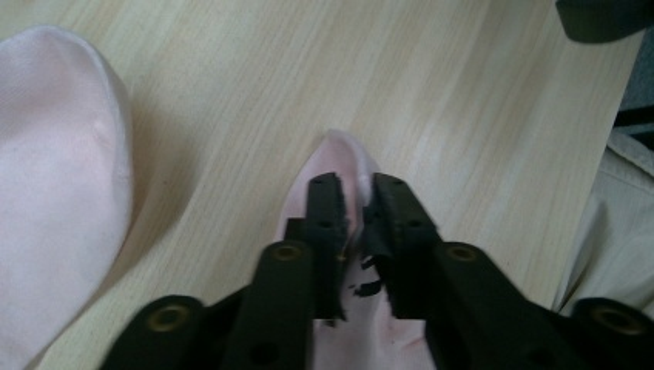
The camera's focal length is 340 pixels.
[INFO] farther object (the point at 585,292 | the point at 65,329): point at 585,292
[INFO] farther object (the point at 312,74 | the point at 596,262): point at 596,262
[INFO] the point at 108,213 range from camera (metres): 0.13
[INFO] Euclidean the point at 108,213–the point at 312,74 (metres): 0.10
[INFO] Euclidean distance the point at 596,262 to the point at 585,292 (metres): 0.02
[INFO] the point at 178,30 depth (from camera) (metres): 0.13
